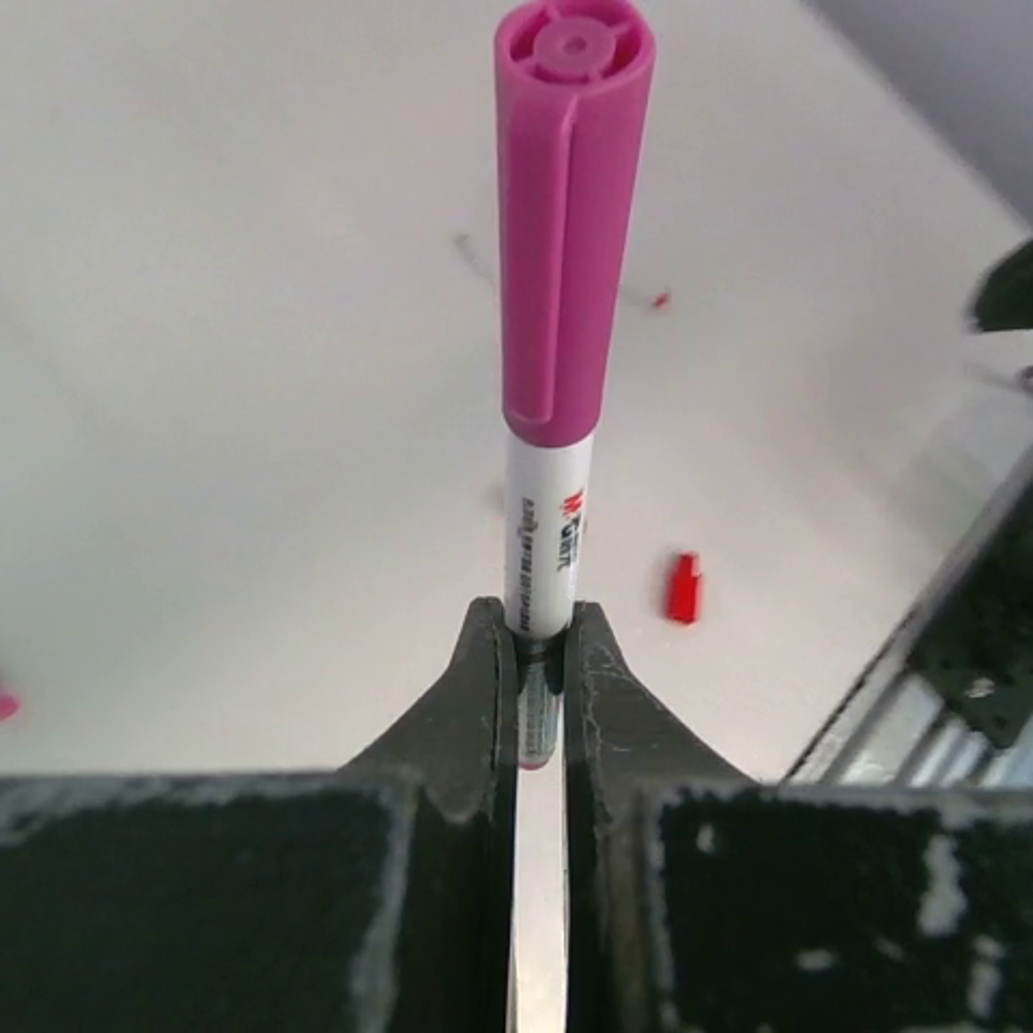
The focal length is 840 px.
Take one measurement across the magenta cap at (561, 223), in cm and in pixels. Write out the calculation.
Actual size ≈ 1.0 cm
Edges: (500, 223), (627, 223)
Apparent size = 627 - 500 = 127 px
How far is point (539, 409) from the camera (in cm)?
8.3
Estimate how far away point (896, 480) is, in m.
0.481
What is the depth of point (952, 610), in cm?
45.0
